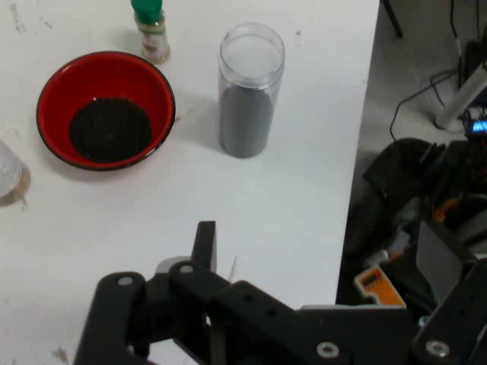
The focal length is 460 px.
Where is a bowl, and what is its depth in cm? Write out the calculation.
Position in the image: (158, 87)
Edge pixels: (36, 111), (175, 111)
Size in pixels = 175 - 36 = 139 px
Actual size ≈ 15.4 cm
Distance from the camera = focal length * actual size / size in pixels = 460 * 15.4 / 139 = 51.0 cm
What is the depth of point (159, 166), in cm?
58.1
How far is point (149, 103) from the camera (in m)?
0.590
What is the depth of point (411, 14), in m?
1.542
